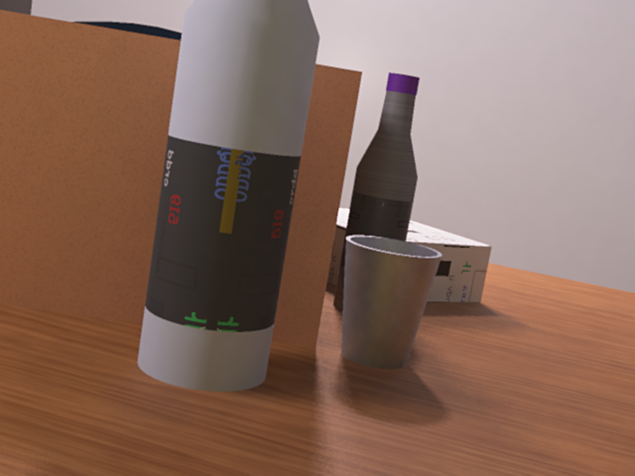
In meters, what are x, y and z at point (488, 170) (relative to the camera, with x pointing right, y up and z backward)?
(0.849, 0.337, -4.126)

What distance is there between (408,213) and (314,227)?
16.9 centimetres

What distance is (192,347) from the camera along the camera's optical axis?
0.53 meters

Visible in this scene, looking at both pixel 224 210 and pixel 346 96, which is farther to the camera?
pixel 346 96

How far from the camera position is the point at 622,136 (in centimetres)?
407.2

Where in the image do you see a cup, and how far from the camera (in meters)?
(384, 298), 0.624 meters

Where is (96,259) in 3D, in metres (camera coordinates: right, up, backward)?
(-0.170, -0.016, -0.643)

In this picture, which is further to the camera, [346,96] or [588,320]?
[588,320]

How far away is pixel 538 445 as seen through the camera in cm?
53.1

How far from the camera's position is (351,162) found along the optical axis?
13.622 ft

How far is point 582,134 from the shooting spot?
4.08 m

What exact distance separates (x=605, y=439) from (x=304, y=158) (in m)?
0.30

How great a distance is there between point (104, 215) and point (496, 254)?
12.159 ft

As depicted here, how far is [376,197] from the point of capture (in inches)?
30.64

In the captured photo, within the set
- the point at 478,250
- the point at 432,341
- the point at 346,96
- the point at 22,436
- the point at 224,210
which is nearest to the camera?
the point at 22,436

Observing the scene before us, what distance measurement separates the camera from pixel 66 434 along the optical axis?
0.43 meters

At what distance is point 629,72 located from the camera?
4.03 metres

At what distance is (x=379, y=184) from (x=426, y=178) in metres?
3.41
